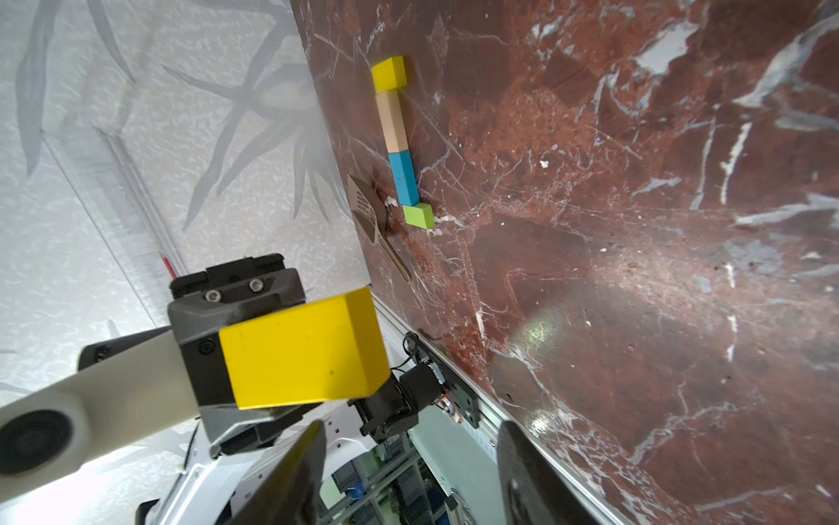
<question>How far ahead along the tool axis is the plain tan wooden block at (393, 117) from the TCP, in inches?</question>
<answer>11.7</answer>
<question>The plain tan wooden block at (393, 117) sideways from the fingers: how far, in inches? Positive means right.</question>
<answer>-0.8</answer>
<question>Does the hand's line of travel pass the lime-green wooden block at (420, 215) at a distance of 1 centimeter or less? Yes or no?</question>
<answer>no</answer>
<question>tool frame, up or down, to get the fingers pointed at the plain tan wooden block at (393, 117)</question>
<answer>up</answer>
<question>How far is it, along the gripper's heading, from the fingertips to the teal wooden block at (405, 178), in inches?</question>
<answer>11.5</answer>
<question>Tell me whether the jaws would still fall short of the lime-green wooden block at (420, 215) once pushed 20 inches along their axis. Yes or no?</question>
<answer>no</answer>
